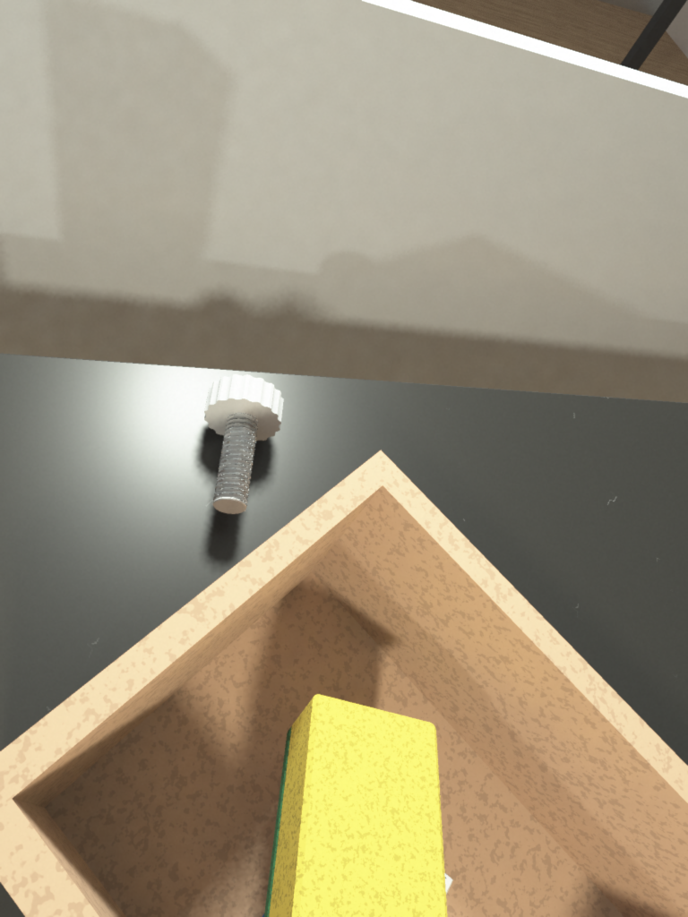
The camera is separated from the spot at (266, 808) by 306 millimetres.
The bolt @ (241, 421) appears at a camera distance of 376 millimetres.
In camera coordinates, the spot at (512, 819) has a depth of 340 millimetres.
From the lens, the spot at (13, 891) is about 173 millimetres away.
